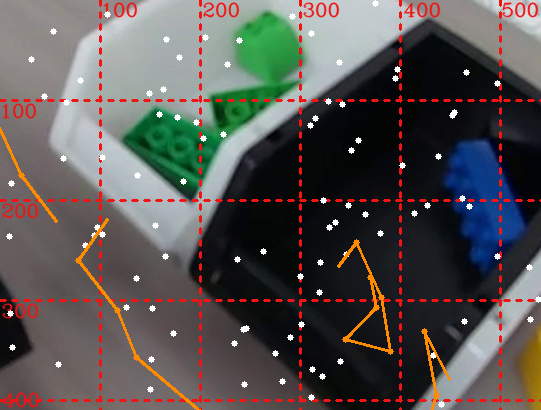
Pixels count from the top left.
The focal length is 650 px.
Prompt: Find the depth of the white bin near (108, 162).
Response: About 329 millimetres.

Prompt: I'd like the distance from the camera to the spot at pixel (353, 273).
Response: Depth: 329 millimetres.

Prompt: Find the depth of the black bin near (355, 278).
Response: 327 millimetres.

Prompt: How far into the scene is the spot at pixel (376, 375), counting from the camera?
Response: 254 millimetres or so.

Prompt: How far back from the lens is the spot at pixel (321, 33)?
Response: Its depth is about 395 millimetres.

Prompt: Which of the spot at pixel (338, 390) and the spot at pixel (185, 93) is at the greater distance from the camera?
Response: The spot at pixel (185, 93).

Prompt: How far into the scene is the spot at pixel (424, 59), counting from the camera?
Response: 335 millimetres or so.

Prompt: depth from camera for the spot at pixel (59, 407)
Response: About 292 millimetres.

